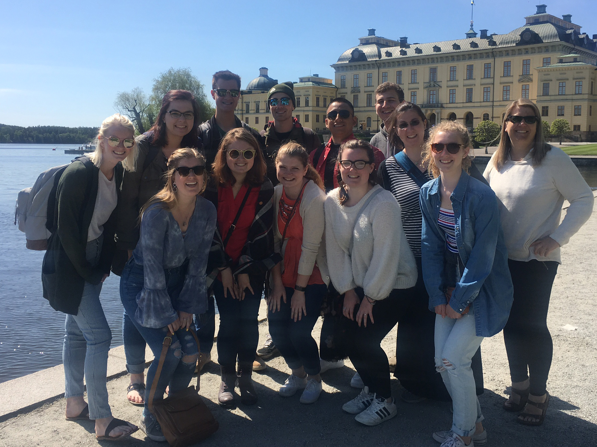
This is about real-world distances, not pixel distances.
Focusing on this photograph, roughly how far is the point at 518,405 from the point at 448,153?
1736mm

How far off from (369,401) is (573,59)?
69940 mm

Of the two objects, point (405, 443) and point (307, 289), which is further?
point (307, 289)

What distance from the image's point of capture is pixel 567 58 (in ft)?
205

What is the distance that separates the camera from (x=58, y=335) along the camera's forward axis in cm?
632

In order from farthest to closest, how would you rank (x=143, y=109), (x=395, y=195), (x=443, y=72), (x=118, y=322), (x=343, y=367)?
(x=443, y=72), (x=143, y=109), (x=118, y=322), (x=343, y=367), (x=395, y=195)

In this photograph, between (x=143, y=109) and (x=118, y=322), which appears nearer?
(x=118, y=322)

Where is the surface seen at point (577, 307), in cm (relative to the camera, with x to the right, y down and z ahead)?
(289, 87, 544)

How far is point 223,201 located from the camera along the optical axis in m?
3.61

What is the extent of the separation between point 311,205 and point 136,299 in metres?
1.25

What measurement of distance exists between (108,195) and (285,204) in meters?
1.15

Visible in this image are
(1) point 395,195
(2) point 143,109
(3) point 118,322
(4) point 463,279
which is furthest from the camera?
(2) point 143,109

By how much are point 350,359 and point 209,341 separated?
103cm

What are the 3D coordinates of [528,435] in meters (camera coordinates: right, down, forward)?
(1.36, 1.25, 3.10)

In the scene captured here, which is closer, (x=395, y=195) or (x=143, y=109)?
(x=395, y=195)

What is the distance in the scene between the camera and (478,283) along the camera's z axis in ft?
9.39

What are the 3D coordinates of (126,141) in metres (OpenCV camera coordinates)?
(-1.05, -0.50, 3.22)

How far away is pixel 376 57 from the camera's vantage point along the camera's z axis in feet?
261

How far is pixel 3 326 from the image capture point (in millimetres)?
6741

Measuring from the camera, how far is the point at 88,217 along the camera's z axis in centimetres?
308

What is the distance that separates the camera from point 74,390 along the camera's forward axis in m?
3.28

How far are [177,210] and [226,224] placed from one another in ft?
1.56

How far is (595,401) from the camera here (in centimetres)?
348
